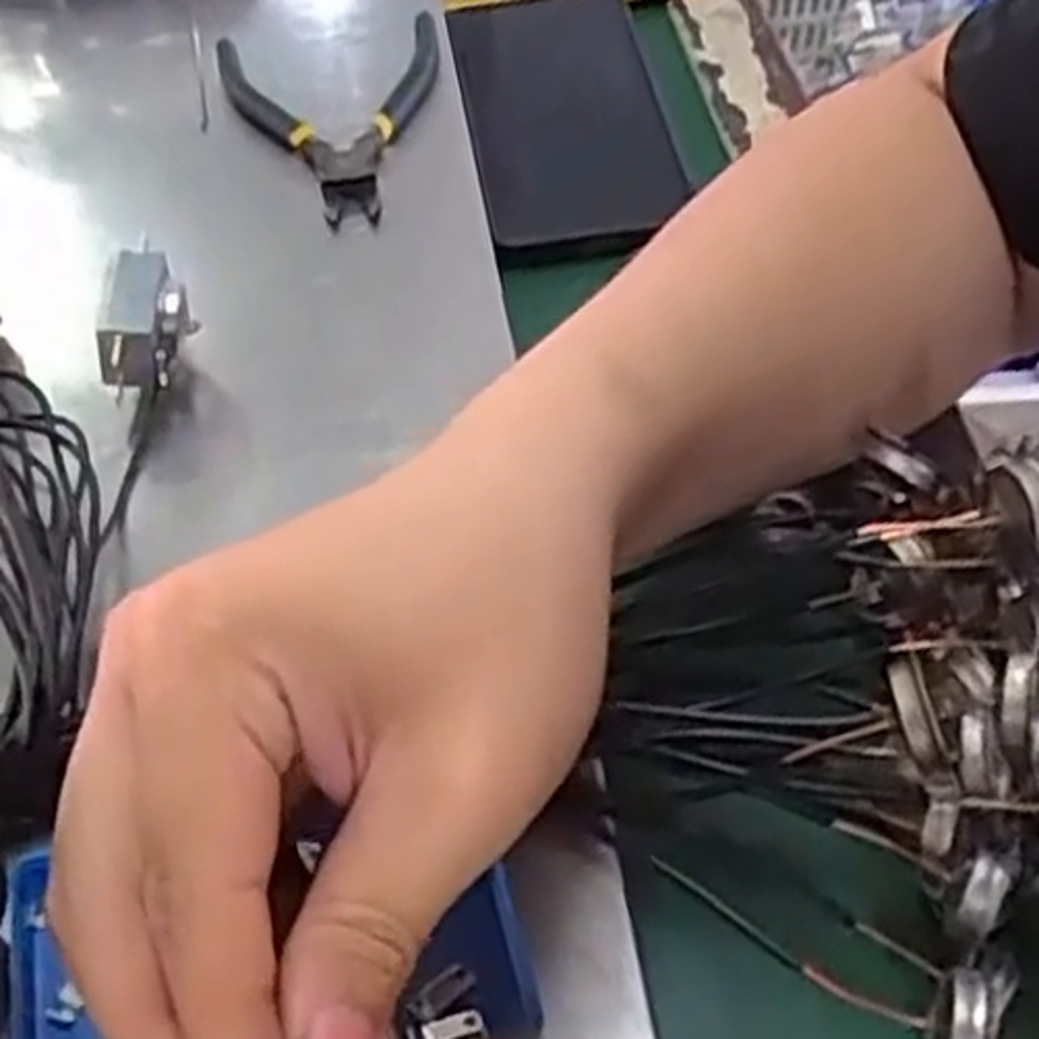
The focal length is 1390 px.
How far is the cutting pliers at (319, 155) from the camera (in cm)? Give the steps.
Edges: (217, 70), (440, 70)
True size parallel to the image plane ≈ 8.5 cm
Apparent size = 440 − 217 = 223 px
Distance = focal length × true size ÷ apparent size = 1390 × 8.5 ÷ 223 = 53.0 cm
